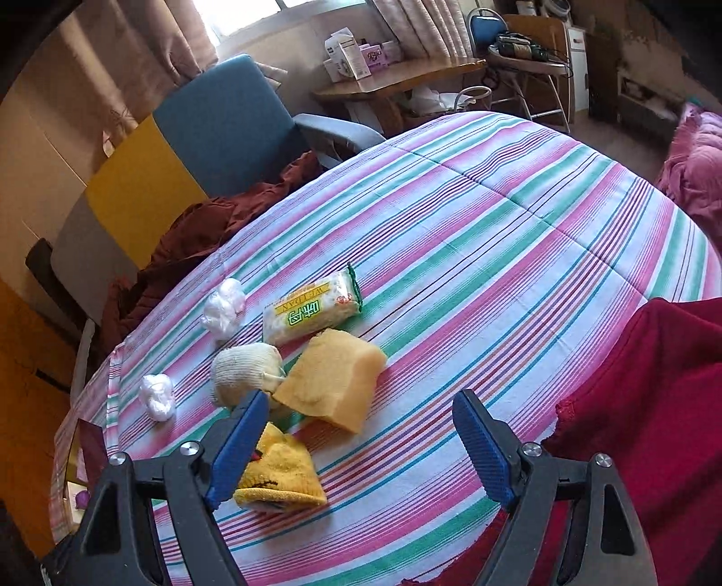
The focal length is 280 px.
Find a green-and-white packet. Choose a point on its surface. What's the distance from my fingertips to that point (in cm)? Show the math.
Where the fingertips would meet: pixel (361, 392), depth: about 12.9 cm
Green-and-white packet: pixel (312, 312), depth: about 23.9 cm
Ahead = object depth - fingertip depth = 23.9 - 12.9 = 11.0 cm
Right of the fingertips: about -4.2 cm
Down from the fingertips: about -4.0 cm
Straight-line distance = sqrt(ahead^2 + right^2 + down^2) = sqrt(11.0^2 + (-4.2)^2 + (-4.0)^2) = 12.4 cm
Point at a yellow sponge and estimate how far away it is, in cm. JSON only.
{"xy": [332, 382], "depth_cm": 17.9}
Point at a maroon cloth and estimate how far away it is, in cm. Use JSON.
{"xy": [204, 235], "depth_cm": 48.0}
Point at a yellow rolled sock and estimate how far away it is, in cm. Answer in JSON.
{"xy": [279, 477], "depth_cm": 15.4}
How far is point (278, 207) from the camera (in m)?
0.42
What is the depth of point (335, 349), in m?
0.20
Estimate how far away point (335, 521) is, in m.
0.15
